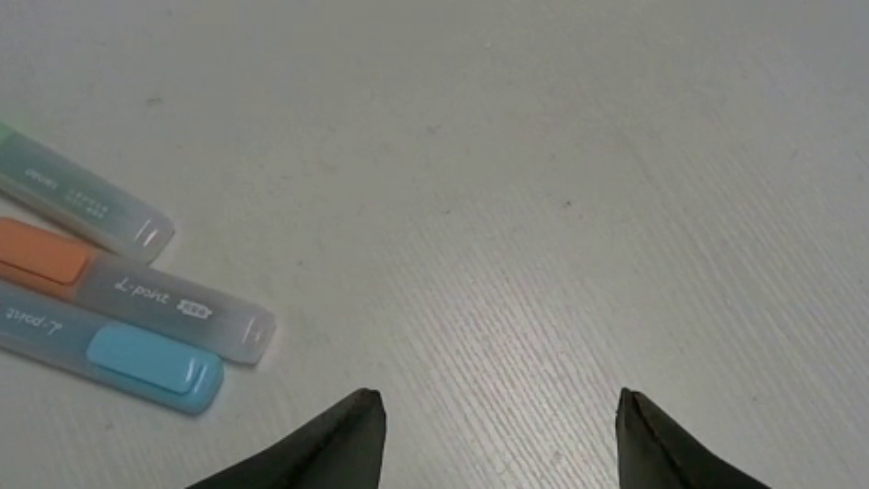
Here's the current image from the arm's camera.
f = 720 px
Operator: How much space is there between your fingertips and the orange cap @ (24, 254)?
[A] 23 centimetres
[B] 12 centimetres
Robot: [A] 23 centimetres
